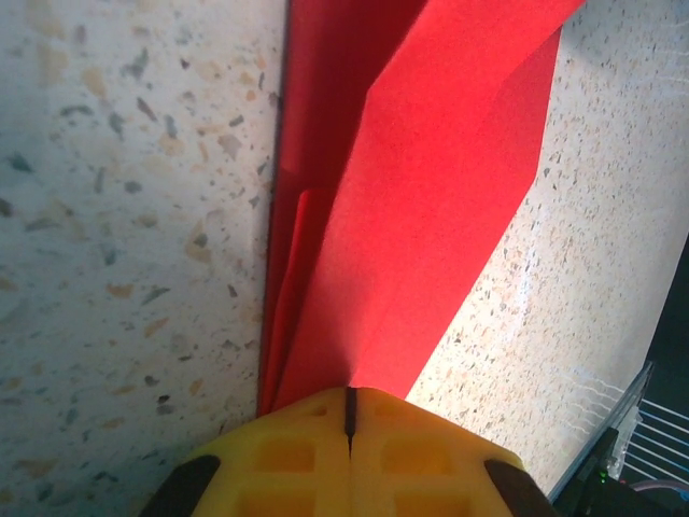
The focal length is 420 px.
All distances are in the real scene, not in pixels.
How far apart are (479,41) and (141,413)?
9.5 cm

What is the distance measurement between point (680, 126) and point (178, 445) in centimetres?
35.9

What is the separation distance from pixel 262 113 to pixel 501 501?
0.062 m

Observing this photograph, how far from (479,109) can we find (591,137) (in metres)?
0.092

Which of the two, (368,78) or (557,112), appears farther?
(557,112)

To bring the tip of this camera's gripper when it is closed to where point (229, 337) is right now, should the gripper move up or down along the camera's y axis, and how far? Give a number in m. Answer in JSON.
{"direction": "up", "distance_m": 0.021}

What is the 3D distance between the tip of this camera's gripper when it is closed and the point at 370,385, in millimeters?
11

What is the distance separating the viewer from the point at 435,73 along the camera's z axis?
0.274ft

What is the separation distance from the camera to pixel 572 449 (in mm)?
331

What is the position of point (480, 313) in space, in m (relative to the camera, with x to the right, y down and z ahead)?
(0.044, 0.018, 0.135)

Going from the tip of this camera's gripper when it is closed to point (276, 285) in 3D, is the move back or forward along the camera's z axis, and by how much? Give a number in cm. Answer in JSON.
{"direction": "back", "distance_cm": 2.1}

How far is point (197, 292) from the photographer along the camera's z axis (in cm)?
6.2

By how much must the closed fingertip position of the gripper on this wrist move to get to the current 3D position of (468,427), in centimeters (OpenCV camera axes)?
(4.5, 2.9, 6.2)

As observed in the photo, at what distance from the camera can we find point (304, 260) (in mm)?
74

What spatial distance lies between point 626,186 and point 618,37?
9.5 cm

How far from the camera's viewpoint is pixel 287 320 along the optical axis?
7.5 cm

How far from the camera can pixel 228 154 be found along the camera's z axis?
2.35 inches

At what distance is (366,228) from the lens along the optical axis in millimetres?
83

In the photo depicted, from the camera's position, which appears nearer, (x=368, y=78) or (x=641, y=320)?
(x=368, y=78)

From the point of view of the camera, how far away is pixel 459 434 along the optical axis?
0.069 meters

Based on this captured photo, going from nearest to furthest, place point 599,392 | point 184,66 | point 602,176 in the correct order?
point 184,66 → point 602,176 → point 599,392

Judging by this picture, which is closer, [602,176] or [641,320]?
[602,176]

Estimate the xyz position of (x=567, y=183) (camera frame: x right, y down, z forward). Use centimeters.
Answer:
(8.6, -2.9, 16.0)

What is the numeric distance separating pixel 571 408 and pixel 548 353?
110mm

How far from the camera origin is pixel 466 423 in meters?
0.153

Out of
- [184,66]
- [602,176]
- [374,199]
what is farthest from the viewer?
[602,176]

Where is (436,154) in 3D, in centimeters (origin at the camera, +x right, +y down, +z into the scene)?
(2.1, -2.3, 9.4)
